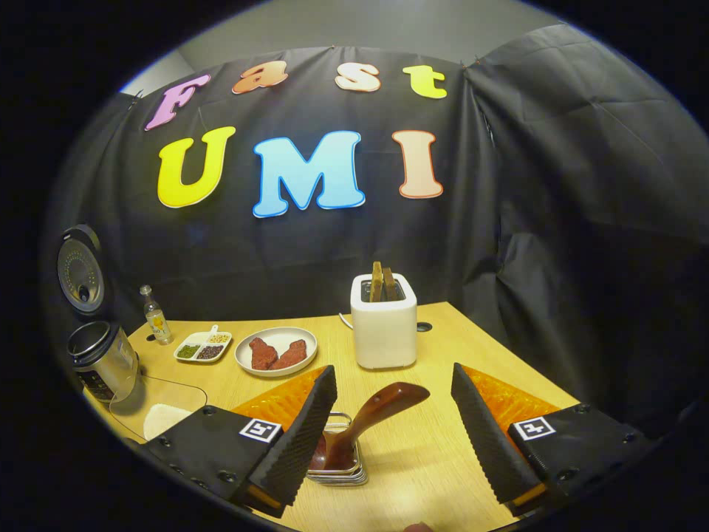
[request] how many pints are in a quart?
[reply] there are two pints in a quart.
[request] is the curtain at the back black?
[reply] yes, the curtain at the back is black.
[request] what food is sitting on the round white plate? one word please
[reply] meat
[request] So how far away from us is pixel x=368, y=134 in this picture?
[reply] The depth is 27.2 inches.
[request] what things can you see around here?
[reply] there's a wooden table with a white toaster, a plate of meat, a divided dish, a bottle, an open cooker and something with a brown handle, plus colorful letters on a black curtain.
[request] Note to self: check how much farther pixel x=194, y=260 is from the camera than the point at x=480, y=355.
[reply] I'd say 10.4 inches.
